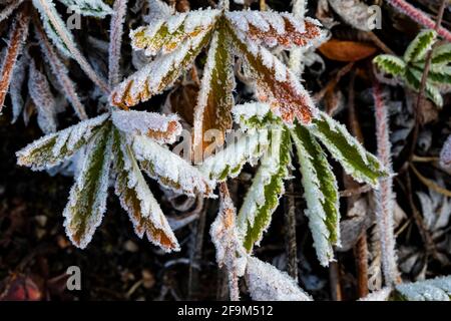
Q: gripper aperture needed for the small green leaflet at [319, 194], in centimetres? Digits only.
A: 0.7
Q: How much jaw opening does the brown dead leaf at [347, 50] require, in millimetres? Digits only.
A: 5
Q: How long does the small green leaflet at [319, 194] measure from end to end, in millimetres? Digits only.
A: 30
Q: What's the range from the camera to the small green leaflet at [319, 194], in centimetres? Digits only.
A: 17.9
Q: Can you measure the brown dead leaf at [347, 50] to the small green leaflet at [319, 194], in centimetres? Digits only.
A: 4.3
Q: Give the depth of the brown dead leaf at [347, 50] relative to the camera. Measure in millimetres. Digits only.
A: 203
